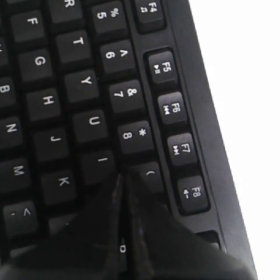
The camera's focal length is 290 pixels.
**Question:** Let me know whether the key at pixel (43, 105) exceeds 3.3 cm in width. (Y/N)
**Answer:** N

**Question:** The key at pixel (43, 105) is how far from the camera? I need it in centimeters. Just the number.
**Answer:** 13.1

